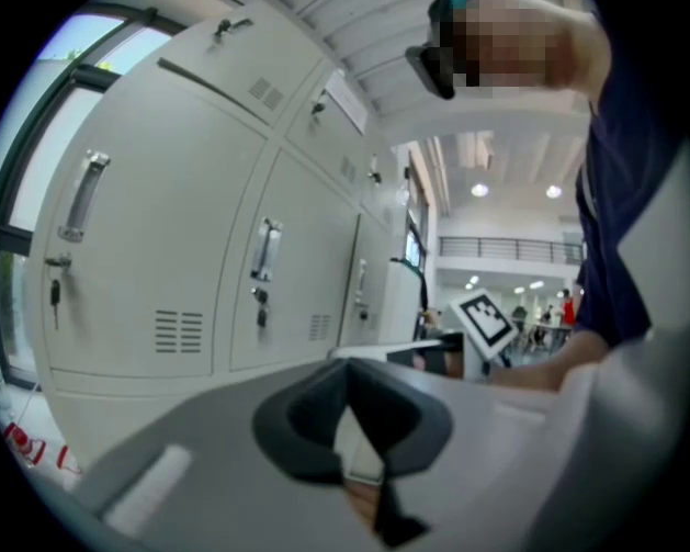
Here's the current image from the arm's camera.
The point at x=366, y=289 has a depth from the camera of 1.8ft.
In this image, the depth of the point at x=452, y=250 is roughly 18.3ft.
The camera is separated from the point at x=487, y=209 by 15.9ft.
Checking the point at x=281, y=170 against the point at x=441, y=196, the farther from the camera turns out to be the point at x=441, y=196.
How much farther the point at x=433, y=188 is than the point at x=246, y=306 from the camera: 15.0ft.
